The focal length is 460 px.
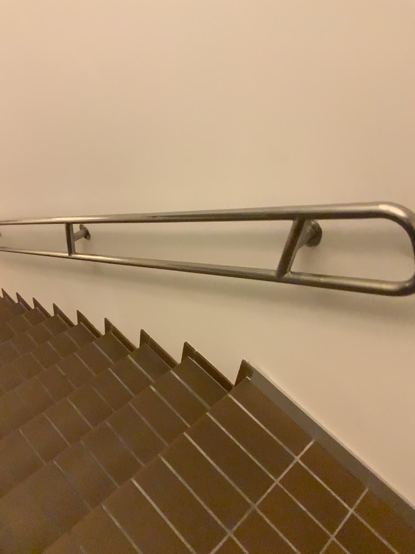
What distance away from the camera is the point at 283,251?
119 cm

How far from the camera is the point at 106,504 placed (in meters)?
1.27

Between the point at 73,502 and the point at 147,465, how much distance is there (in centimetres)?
27

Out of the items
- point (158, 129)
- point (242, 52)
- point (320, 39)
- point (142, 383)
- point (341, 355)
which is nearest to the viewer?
point (320, 39)

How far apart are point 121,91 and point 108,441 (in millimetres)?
1193

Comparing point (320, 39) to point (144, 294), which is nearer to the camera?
point (320, 39)

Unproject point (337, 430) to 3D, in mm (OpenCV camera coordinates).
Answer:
(403, 492, 1412)

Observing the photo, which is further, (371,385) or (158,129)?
(158,129)

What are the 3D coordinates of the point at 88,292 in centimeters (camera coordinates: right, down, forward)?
(-62, 11, 241)

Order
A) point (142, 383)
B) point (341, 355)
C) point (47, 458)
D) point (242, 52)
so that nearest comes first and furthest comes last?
point (242, 52) < point (341, 355) < point (47, 458) < point (142, 383)

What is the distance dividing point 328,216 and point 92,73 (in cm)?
98

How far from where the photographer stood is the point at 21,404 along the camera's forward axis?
6.55ft

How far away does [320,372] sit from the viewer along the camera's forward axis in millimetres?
1354

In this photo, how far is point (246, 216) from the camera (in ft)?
4.14

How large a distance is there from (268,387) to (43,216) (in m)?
1.52

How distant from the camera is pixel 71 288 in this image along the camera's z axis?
2.57 meters

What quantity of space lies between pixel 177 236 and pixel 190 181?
9.9 inches

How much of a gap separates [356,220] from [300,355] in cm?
52

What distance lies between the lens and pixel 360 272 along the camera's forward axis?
109 centimetres

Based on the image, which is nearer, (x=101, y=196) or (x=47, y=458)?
(x=47, y=458)

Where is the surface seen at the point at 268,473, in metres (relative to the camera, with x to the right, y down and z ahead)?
(0.19, 0.62, 1.39)

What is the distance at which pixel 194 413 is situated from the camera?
65.6 inches

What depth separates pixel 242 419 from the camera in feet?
4.97
